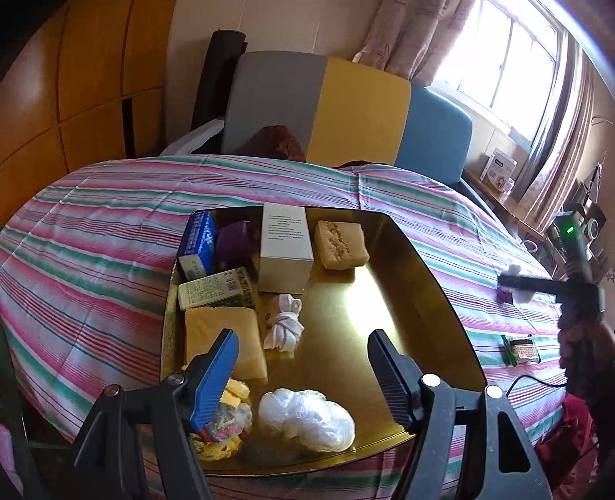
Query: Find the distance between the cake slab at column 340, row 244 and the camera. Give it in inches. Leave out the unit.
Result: 11.3
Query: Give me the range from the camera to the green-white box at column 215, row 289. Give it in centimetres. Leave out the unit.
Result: 21.3
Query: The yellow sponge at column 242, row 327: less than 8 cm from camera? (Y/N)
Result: N.
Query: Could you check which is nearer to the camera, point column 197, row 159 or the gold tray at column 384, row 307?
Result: gold tray at column 384, row 307
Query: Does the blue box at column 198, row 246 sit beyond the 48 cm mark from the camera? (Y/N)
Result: N.
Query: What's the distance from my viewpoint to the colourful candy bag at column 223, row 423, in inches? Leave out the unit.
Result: 4.8
